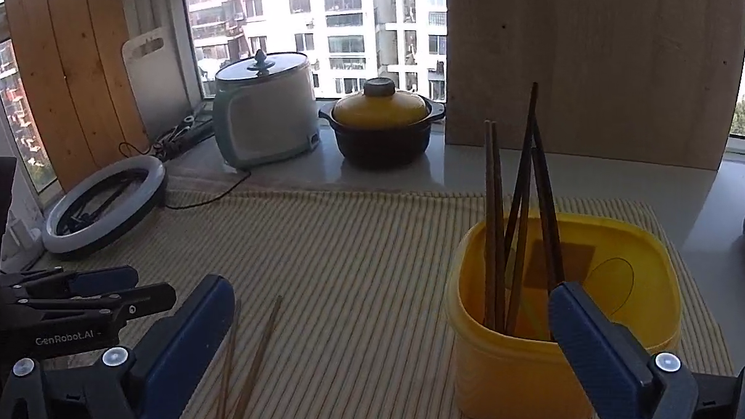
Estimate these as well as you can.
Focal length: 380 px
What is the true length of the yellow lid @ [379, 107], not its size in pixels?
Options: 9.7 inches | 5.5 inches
5.5 inches
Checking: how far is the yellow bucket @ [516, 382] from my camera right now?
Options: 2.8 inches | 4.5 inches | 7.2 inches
7.2 inches
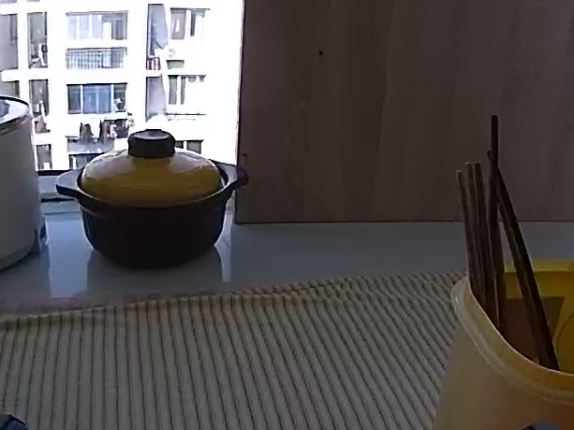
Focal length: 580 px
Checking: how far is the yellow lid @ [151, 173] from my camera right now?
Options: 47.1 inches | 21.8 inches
21.8 inches
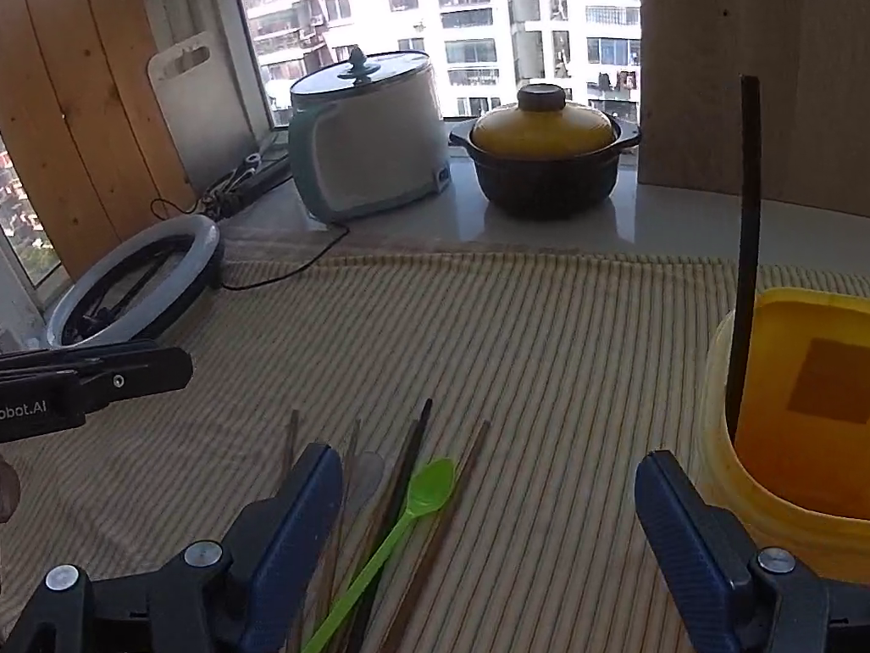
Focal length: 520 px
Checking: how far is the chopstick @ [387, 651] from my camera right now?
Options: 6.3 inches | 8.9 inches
8.9 inches
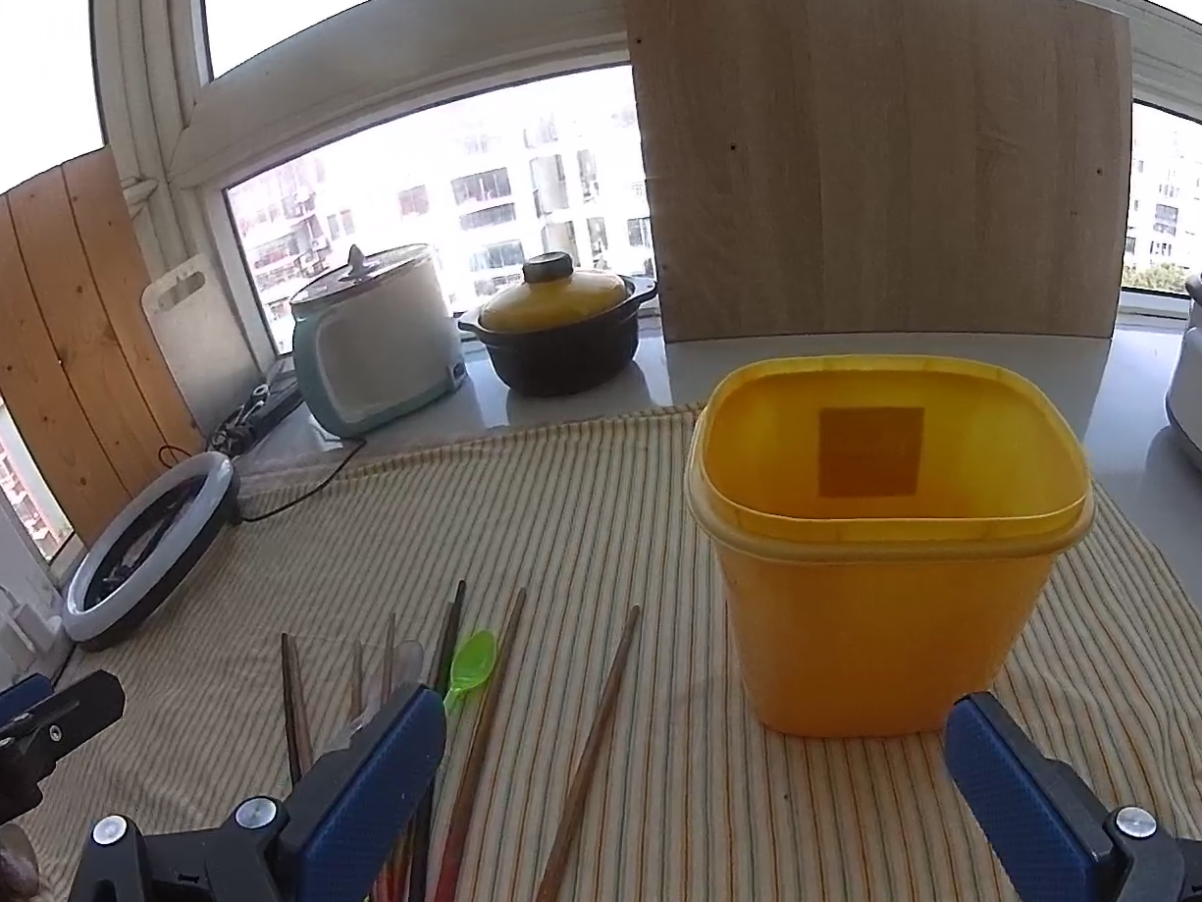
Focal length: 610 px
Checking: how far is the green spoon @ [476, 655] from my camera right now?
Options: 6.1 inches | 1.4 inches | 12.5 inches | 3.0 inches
12.5 inches
